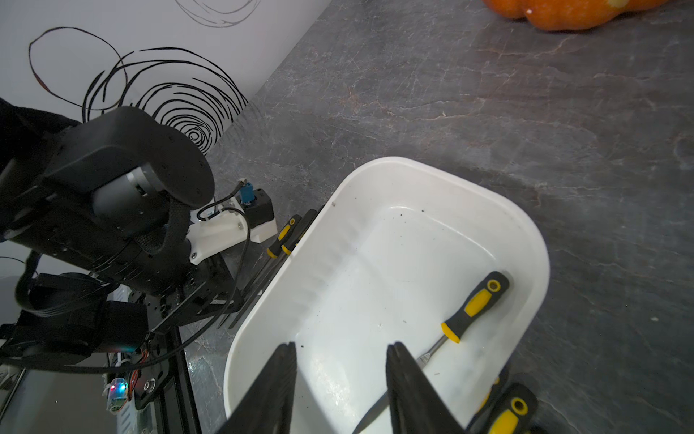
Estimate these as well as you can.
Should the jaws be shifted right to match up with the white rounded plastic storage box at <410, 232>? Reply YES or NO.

YES.

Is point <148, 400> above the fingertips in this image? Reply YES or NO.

NO.

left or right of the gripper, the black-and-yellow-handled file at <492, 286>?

Right.

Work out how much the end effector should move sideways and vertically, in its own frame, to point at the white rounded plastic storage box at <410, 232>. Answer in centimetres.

6.9cm right, then 3.5cm down.

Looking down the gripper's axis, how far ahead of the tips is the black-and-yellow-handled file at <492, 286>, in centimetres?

8.3cm.

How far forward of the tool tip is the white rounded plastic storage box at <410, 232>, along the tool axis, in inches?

5.9in.

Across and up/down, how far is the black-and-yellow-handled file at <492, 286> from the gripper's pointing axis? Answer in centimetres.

11.6cm right, then 4.1cm down.

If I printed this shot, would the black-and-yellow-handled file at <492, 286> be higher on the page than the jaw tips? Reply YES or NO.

YES.

